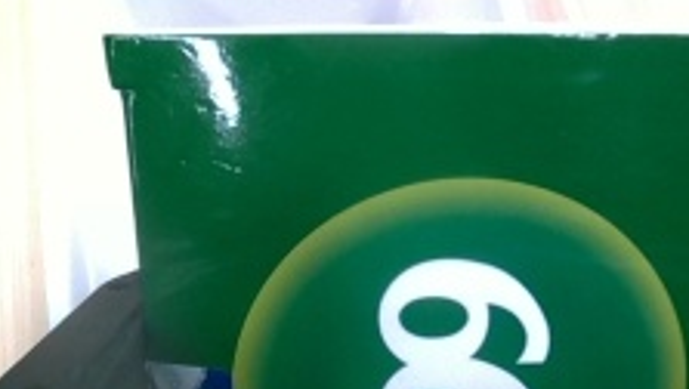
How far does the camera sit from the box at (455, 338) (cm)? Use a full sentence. The picture puts the box at (455, 338) at a depth of 7.6 cm.
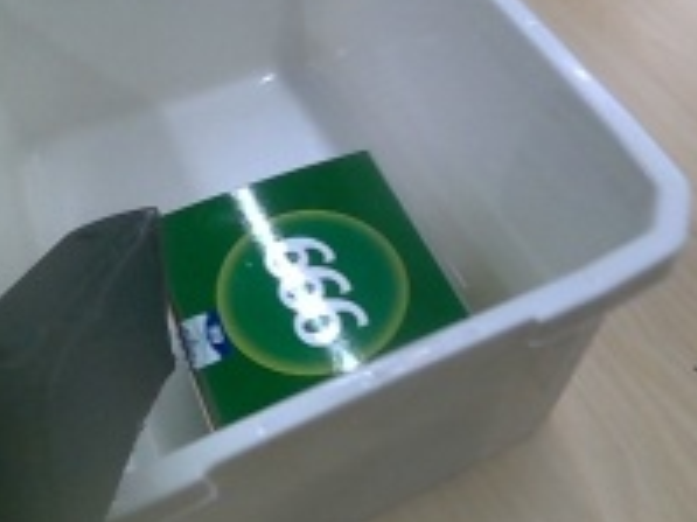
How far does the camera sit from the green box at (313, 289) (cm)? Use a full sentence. The picture puts the green box at (313, 289) at a depth of 21.5 cm.
